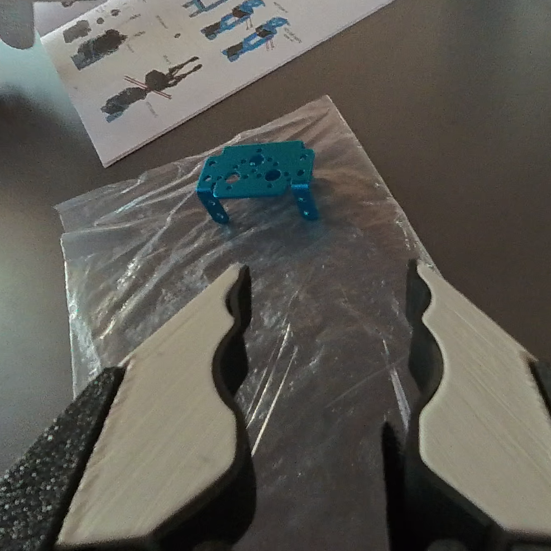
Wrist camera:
**Which of the spot at pixel 385,441 or the spot at pixel 186,13 is the shorter distance from the camera?**
The spot at pixel 385,441

**Of the spot at pixel 44,121 and the spot at pixel 330,66, which sits deeper in the scene?**
The spot at pixel 44,121

**camera distance: the spot at pixel 379,191 less than the spot at pixel 496,362? Answer yes or no.**
No

**Say whether the spot at pixel 95,114 is located less than 140 mm from the camera that shot this. Answer yes or no.**
No

**Compute the norm of the vector from the spot at pixel 379,191 to the spot at pixel 186,13. Measure in millimeters.**
Around 260 mm

**How far is the spot at pixel 385,441 to the spot at pixel 330,66? Measure in millimeters.**
Around 240 mm

